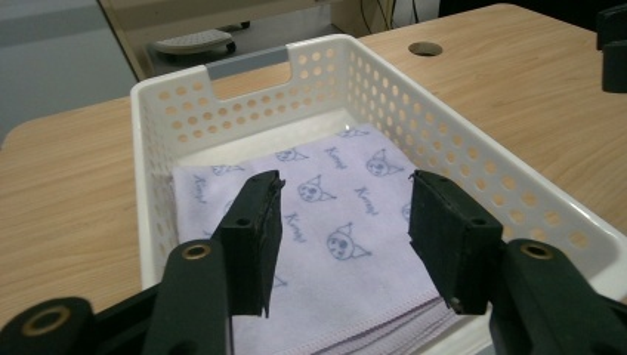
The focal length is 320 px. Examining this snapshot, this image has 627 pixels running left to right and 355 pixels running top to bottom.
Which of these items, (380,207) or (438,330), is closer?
(438,330)

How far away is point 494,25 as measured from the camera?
515mm

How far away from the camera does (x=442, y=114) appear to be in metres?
0.228

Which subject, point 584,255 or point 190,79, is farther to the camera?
point 190,79

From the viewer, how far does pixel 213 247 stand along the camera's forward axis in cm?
6.9

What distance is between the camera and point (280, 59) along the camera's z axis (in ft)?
1.023

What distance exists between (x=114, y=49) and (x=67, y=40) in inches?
5.28

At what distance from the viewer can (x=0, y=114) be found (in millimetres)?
1102

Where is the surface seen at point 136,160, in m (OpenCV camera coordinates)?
(-0.114, -0.011, 0.205)

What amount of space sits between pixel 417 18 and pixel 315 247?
1.786 meters

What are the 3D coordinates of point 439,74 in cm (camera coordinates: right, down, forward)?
(16.5, -13.5, 41.8)

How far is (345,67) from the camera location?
0.336m

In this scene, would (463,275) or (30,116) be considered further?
(30,116)

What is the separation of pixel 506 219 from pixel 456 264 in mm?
156

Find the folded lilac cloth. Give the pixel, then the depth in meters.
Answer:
[333,244], 0.216 meters

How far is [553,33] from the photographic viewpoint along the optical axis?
48.4 centimetres

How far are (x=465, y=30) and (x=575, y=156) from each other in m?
0.300

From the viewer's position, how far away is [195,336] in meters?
0.048
